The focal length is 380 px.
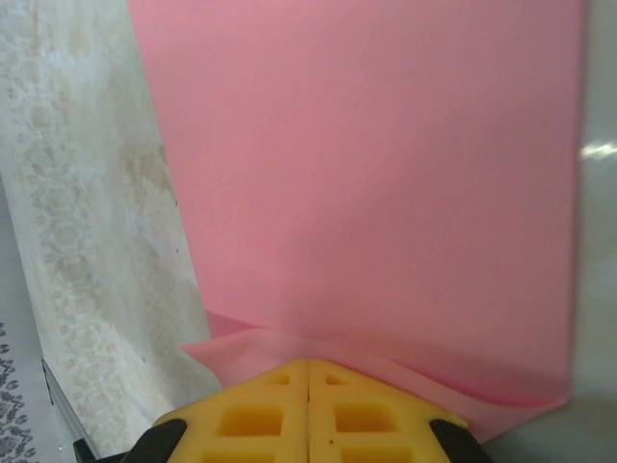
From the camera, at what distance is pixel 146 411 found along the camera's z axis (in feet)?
0.696

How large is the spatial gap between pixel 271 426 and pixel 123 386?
207 mm

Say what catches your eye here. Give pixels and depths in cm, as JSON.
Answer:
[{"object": "sheet", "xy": [376, 174], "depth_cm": 7.1}]

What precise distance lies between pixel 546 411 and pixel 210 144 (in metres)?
0.098

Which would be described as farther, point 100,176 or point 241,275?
point 100,176

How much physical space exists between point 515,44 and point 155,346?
18.0 centimetres

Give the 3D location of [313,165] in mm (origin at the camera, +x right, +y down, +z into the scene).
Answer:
(1, -15, 82)

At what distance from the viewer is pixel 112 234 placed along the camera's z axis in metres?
0.191

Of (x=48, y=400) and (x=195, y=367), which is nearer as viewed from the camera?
(x=195, y=367)

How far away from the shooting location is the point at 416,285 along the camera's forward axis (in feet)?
0.227

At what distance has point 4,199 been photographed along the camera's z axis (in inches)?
19.42

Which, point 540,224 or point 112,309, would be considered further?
point 112,309

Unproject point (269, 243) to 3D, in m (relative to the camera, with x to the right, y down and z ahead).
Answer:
(-0.010, 0.002, 0.098)

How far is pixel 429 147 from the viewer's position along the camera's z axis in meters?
0.062

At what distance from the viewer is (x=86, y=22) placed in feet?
0.526

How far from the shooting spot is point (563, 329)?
0.174ft

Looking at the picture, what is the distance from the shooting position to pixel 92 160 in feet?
0.630

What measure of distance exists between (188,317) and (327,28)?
11.2 cm
